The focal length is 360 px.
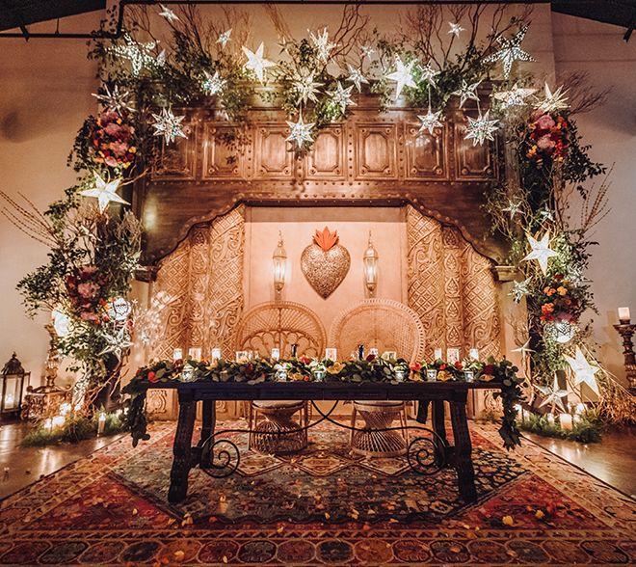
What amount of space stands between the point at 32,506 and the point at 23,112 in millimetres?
5748

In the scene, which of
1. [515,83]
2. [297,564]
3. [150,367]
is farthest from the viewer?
[515,83]

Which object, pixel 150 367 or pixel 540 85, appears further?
pixel 540 85

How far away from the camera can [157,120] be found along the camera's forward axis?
4797 mm

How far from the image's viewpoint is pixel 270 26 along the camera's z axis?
17.2 feet

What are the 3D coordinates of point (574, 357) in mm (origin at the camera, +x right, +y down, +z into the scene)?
(3051, 876, 4301)

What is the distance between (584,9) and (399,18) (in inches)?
116

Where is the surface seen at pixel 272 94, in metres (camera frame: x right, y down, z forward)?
(-0.62, -2.58, 4.94)

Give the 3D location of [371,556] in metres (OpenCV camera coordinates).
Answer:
(0.27, 1.39, 1.85)

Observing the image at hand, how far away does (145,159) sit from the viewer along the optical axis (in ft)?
16.2

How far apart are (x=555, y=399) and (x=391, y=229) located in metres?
2.87

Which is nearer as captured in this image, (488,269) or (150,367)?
(150,367)

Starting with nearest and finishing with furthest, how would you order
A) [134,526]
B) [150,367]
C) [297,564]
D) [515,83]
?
1. [297,564]
2. [134,526]
3. [150,367]
4. [515,83]

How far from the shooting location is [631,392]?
15.2 ft

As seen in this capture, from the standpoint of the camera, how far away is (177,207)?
4.92 m

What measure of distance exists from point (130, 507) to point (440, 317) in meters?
3.89

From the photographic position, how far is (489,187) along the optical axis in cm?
488

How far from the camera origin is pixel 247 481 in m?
2.75

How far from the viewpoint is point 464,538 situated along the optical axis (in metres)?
2.00

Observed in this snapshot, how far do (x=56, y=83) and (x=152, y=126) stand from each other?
206 cm

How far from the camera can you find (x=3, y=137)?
5.46 m

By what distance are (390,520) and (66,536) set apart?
6.09 feet

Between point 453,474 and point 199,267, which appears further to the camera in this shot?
point 199,267
